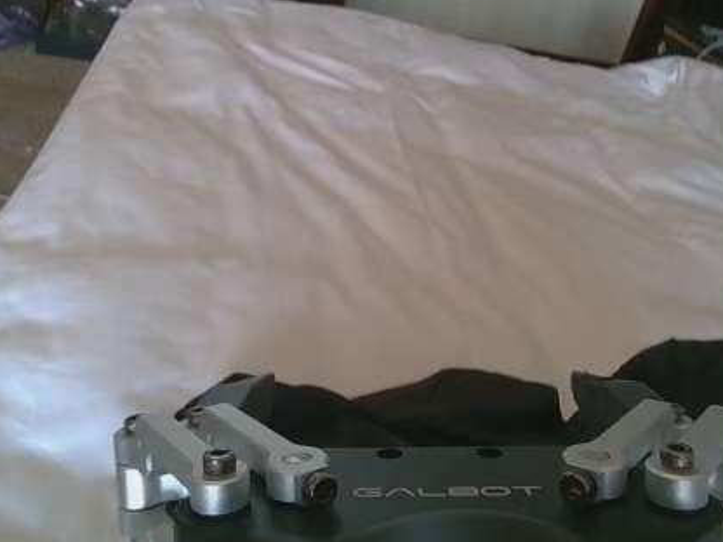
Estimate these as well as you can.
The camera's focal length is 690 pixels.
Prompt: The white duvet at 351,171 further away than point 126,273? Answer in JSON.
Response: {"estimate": true}

